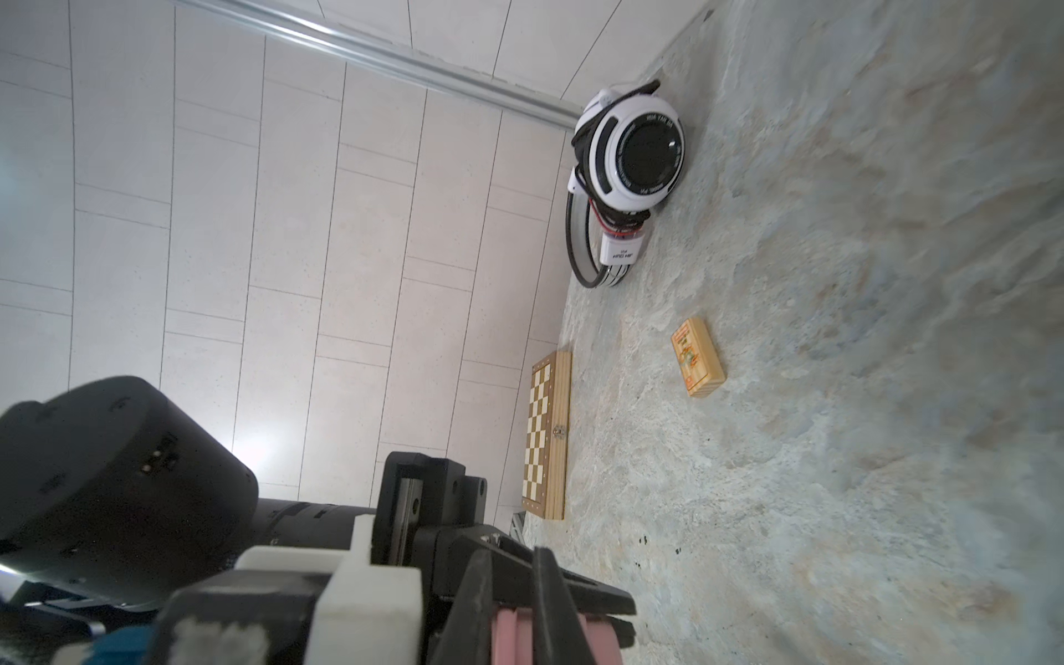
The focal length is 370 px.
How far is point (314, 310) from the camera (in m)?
0.673
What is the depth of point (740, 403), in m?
0.274
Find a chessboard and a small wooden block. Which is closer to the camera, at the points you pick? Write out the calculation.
Chessboard: pixel (552, 372), depth ~ 60.4 cm
Small wooden block: pixel (692, 344), depth ~ 31.1 cm
Comparison: 31.1 < 60.4
Answer: small wooden block
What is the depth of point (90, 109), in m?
0.579
